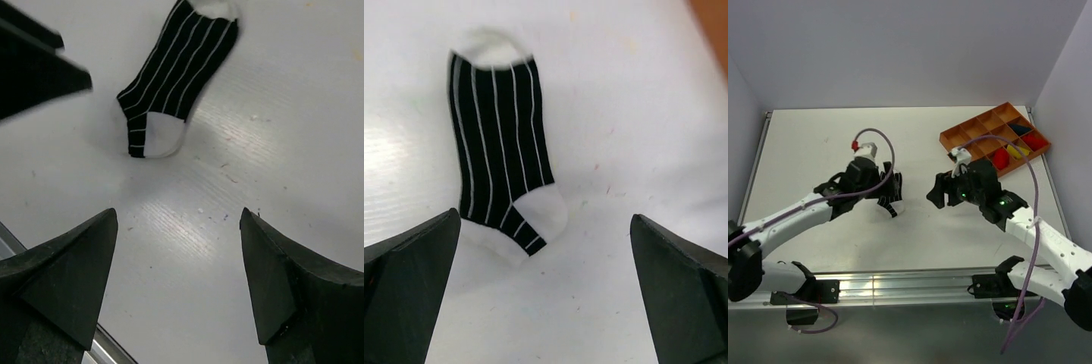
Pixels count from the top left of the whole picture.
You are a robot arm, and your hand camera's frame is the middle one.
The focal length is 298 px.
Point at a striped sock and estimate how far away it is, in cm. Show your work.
Position in the image: (497, 144)
Endpoints: (494, 67), (510, 238)
Span in pixels = sqrt((510 - 494)**2 + (238 - 67)**2) = 172 px
Actual span ~ 15.2 cm
Depth = focal length * actual span / span in pixels = 298 * 15.2 / 172 = 26.3 cm
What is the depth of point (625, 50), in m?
0.311
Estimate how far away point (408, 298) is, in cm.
10.0
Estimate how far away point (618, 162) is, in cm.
31.1
